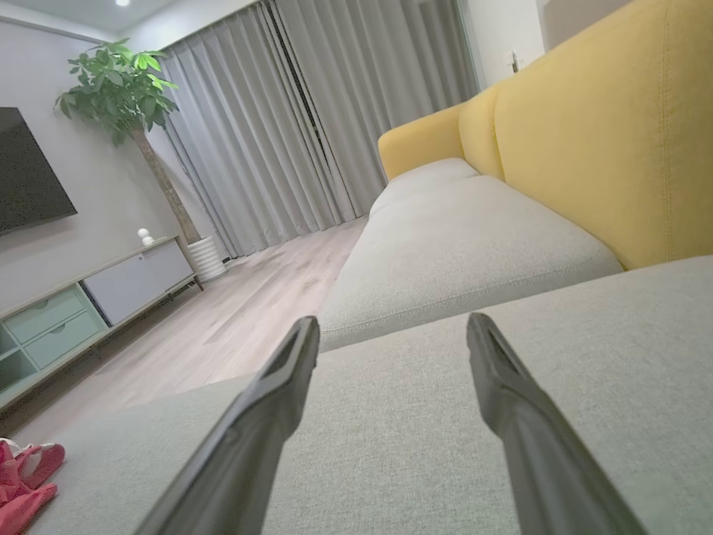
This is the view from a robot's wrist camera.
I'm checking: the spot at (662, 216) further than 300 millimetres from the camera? yes
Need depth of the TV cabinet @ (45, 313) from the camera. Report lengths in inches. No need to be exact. 77 inches
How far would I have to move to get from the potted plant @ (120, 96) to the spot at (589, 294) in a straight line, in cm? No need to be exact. 348 centimetres
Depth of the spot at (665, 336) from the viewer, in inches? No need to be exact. 11 inches
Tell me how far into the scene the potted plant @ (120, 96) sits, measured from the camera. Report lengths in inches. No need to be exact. 115 inches
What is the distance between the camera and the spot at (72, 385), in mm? 2050 millimetres
